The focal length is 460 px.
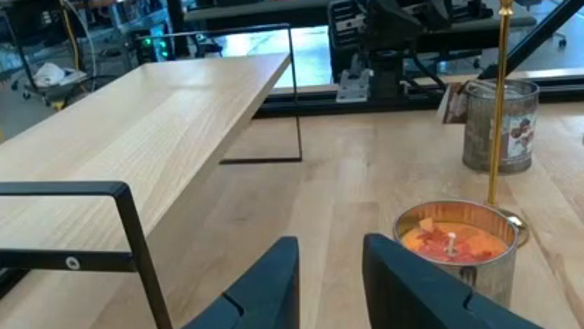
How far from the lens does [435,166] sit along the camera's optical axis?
1.844 feet

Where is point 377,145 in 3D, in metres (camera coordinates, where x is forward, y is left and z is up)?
(0.637, -0.118, 0.026)

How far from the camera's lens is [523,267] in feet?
1.26

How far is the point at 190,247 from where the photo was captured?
467 mm

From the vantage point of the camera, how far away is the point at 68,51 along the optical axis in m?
4.21

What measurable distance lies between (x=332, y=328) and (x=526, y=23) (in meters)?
0.86

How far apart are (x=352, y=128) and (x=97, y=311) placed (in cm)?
44.3

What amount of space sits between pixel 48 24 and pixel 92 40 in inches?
18.01

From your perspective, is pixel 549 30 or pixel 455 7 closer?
pixel 455 7

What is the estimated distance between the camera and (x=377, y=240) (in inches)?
3.94

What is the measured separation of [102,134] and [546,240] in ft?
1.30

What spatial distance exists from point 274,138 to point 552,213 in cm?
38.9

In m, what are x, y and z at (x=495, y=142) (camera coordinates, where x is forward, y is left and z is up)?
(0.448, -0.197, 0.021)

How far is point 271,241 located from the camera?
1.505ft

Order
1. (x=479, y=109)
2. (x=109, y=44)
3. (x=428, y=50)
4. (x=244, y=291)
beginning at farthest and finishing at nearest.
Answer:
(x=109, y=44), (x=428, y=50), (x=479, y=109), (x=244, y=291)

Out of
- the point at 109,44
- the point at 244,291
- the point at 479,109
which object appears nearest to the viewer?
the point at 244,291

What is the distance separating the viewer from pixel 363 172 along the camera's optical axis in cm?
56.8

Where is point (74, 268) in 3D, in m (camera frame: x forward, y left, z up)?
(0.218, 0.105, -0.050)

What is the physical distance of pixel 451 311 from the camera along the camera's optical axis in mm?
68

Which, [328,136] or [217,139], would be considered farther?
[328,136]

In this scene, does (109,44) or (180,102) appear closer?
(180,102)

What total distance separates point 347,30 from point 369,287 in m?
0.48

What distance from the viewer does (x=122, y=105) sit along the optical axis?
43.4 cm
